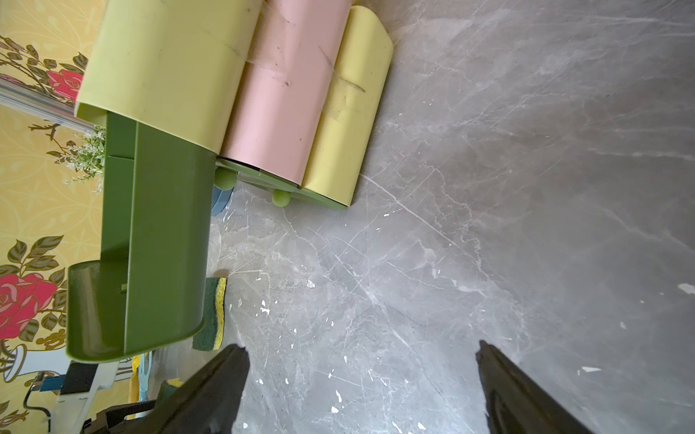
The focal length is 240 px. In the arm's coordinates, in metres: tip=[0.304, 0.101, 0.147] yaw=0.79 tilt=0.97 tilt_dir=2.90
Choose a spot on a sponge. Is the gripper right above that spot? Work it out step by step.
Sponge: at (208, 338)
Going straight down, the gripper lands at: (458, 332)
Gap right in the picture ≈ -0.398 m
Gap up in the picture ≈ -0.031 m
Picture right, in the arm's axes = (cos(yaw), sin(yaw)) = (cos(0.79), sin(0.79)) = (0.704, 0.710)
Picture up, in the arm's axes = (-sin(yaw), cos(yaw)) = (-0.710, 0.704)
Move = gap right · picture right + gap up · picture up = -0.398 · (0.704, 0.710) + (-0.031) · (-0.710, 0.704) = (-0.258, -0.304) m
Goal = tip + move = (0.304, 0.101) + (-0.258, -0.304) = (0.046, -0.203) m
Length of the move = √((-0.258)² + (-0.304)²) = 0.399 m
Lined up (within 0.02 m)? 0.399 ≥ 0.02, so no
